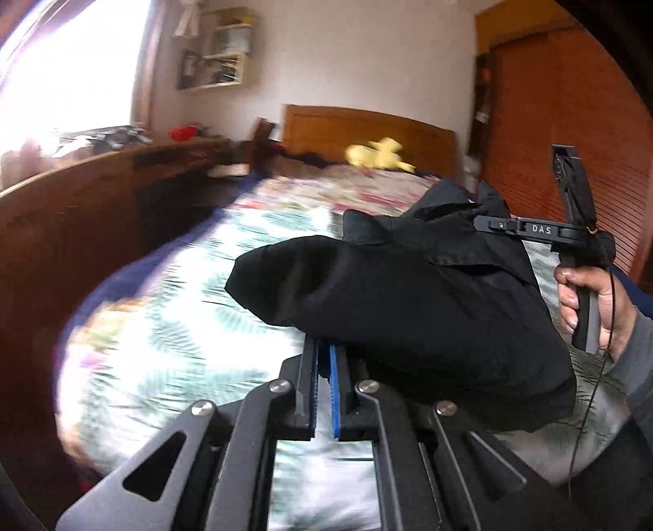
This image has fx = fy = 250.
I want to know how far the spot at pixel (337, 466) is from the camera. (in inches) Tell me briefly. Around 6.1 in.
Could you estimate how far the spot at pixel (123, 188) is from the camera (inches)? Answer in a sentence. Its depth is about 28.2 in.
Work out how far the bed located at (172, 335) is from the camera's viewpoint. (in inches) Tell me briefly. Somewhere near 10.1 in.
